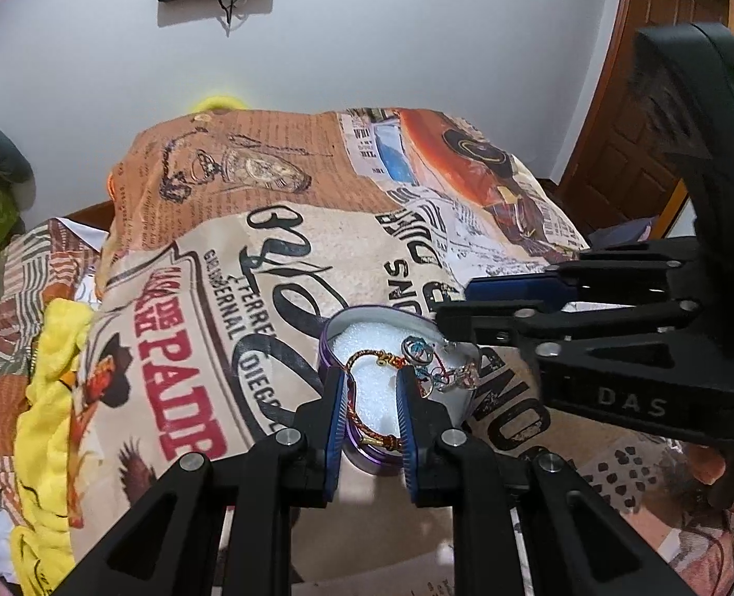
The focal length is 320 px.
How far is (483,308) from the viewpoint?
0.13m

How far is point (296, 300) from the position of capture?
22.4 centimetres

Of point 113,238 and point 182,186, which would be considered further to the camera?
point 113,238

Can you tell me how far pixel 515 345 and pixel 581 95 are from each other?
2.31 m

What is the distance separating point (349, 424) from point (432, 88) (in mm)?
1510

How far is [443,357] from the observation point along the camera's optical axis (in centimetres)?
20.0

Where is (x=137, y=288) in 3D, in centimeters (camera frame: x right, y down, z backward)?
(-23.3, -0.9, -26.4)

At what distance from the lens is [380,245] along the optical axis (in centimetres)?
30.1

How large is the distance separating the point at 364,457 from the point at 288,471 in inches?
3.56

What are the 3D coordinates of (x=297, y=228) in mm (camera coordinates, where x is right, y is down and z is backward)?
(-66, -66, -295)

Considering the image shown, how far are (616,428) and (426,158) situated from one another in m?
0.55

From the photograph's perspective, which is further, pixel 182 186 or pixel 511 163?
pixel 511 163

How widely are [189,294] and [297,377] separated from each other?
0.328 ft

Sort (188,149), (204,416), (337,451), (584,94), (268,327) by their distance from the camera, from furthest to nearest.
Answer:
(584,94)
(188,149)
(268,327)
(204,416)
(337,451)

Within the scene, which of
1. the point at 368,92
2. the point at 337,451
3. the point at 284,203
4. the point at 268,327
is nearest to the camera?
the point at 337,451

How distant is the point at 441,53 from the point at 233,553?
157.9cm

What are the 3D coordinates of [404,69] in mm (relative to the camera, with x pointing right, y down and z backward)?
(158, -979, -1110)

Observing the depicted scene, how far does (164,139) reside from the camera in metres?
0.37

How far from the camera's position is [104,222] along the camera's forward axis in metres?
0.53

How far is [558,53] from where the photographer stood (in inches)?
46.26

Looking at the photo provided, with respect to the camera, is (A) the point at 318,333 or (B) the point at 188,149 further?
(B) the point at 188,149

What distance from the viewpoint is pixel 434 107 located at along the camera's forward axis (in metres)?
1.30

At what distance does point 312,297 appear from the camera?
0.754ft
